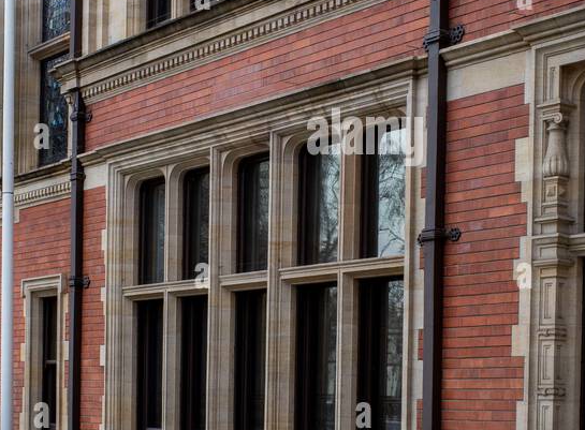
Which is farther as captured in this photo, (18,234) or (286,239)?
(18,234)

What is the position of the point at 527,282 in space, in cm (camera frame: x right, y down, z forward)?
(169, 49, 959)

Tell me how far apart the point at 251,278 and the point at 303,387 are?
121 centimetres

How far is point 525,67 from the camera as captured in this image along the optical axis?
32.4 feet

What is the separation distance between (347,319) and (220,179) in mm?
2520

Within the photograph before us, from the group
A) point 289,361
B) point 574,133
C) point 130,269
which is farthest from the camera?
point 130,269

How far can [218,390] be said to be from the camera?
13.4 m

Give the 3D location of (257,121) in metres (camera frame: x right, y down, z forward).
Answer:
(-0.34, -0.90, 12.99)

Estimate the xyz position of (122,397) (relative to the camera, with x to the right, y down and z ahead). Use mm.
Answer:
(-1887, 2035, 15200)

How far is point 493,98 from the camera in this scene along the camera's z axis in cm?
1015

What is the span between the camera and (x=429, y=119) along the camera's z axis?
10.6m

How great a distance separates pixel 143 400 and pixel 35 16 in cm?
618

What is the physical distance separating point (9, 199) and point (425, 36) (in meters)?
7.24

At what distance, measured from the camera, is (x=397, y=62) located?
11.1 m

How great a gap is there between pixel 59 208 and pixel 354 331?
20.6 ft

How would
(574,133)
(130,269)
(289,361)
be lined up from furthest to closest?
(130,269) → (289,361) → (574,133)

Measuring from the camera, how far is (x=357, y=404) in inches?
458

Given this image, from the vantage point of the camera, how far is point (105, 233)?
15496 mm

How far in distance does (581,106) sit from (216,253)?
16.7ft

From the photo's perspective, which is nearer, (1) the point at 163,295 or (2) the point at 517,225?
(2) the point at 517,225

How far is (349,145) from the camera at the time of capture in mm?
11832

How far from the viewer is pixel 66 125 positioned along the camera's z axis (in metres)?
18.0
